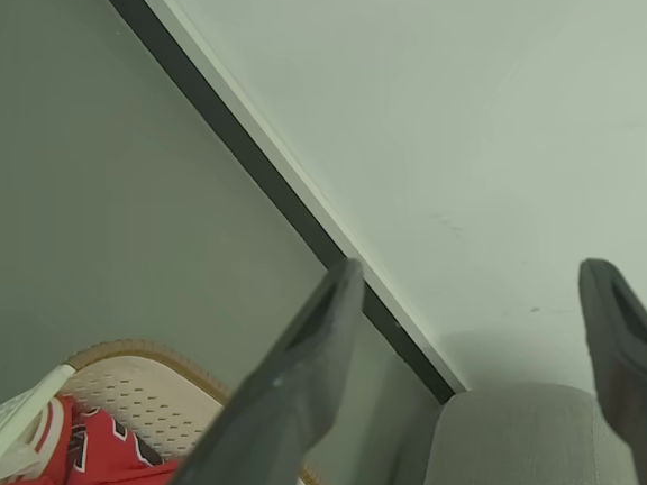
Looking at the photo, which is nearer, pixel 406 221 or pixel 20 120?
pixel 20 120

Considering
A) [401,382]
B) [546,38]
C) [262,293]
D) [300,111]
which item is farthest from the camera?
[401,382]

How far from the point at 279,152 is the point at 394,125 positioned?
157 mm

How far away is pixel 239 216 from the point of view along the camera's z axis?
0.79 meters

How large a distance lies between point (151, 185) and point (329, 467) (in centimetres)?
41.6

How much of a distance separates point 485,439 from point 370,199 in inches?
14.17

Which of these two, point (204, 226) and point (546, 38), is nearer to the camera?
point (546, 38)

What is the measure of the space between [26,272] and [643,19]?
0.64 m

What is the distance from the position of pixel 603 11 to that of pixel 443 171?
0.846 ft

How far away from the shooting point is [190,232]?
71.5cm

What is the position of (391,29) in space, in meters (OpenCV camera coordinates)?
(0.075, -0.233, 0.600)

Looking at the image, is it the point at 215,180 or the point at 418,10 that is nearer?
the point at 418,10

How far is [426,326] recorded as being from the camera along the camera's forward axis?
0.82 m

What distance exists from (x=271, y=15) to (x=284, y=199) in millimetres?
241

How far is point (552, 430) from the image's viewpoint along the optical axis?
657mm

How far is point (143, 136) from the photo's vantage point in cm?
71.8

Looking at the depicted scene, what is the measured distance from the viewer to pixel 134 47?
2.468ft

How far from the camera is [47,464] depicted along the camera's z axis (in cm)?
43.6

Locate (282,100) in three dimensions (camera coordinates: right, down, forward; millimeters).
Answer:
(-45, -170, 689)

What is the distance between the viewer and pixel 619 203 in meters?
0.62

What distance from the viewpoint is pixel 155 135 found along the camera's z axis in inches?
28.71

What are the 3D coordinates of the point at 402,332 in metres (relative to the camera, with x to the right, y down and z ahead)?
(0.123, 0.141, 0.839)

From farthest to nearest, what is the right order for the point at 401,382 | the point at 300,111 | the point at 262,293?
1. the point at 401,382
2. the point at 262,293
3. the point at 300,111
